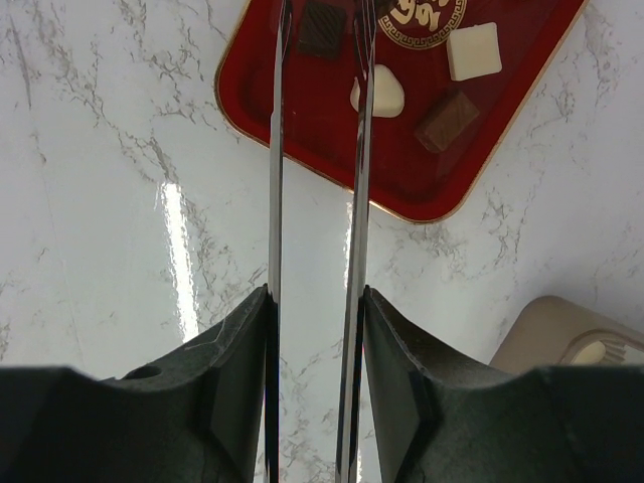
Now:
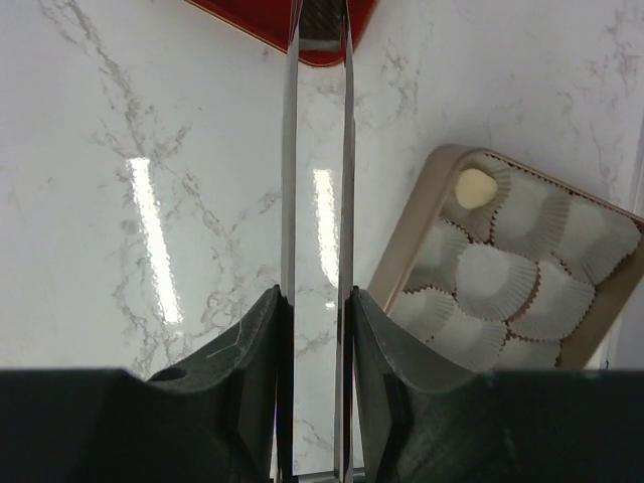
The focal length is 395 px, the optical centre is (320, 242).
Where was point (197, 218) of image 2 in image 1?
hidden
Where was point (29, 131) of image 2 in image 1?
[96, 265]
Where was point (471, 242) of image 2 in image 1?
hidden
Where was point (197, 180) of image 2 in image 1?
hidden
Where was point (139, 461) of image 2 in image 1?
on the gripper
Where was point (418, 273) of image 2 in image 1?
hidden
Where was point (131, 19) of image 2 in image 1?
[214, 159]
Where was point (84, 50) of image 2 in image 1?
[161, 188]
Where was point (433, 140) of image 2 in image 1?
[531, 291]
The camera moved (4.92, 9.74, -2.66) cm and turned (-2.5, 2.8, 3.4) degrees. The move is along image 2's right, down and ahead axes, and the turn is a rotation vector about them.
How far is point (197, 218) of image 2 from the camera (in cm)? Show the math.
In image 1: hidden, so can't triangulate
Depth: about 32.2 cm
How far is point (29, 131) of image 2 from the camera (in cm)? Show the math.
In image 1: (96, 265)
Lens distortion: small
Without the rotation = (96, 265) rotated by (2.5, -2.8, -3.4) degrees = (72, 262)
Disparity in y = 262 - 131 = 131 px
Pixels from centre = 262 - 242 = 20 px
Depth = (focal length * move down - pixels from centre * move ahead) / disparity = (395 * 9.74 - 20 * (-2.66)) / 131 = (3847.3 - (-53.2)) / 131 = 3900.5 / 131 = 29.8 cm
